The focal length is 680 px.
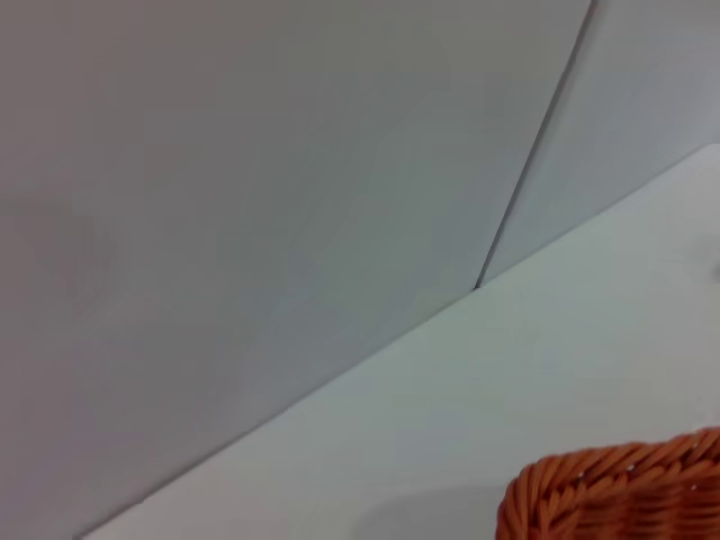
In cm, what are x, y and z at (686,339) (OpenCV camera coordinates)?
(18.4, 3.7, 38.2)

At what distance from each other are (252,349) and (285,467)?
6.5 cm

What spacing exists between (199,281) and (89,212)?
0.050 metres

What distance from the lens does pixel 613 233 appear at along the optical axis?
0.442 meters

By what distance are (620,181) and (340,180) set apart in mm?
279

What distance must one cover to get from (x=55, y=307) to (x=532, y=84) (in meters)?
0.191

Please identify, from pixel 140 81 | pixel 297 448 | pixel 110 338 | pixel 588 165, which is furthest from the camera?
pixel 588 165

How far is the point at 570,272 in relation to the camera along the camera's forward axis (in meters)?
0.408

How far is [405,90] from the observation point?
213 millimetres

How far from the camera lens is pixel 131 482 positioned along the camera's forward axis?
0.843 ft

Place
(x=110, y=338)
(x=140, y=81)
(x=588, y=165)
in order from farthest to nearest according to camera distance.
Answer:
(x=588, y=165), (x=110, y=338), (x=140, y=81)

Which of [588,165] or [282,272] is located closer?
[282,272]

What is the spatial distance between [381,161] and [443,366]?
0.144 metres

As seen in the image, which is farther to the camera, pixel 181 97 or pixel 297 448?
pixel 297 448

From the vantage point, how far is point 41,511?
9.02 inches

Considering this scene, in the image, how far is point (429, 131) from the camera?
0.783 ft

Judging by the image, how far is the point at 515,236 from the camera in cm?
37.1

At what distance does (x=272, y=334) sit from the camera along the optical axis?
25.7cm

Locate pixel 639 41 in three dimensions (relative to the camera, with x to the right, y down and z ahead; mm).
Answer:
(129, -104, 311)

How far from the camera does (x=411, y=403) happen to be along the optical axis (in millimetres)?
323

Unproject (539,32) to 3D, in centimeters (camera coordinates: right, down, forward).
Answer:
(6.6, -8.5, 24.5)

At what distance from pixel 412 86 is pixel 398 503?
170mm
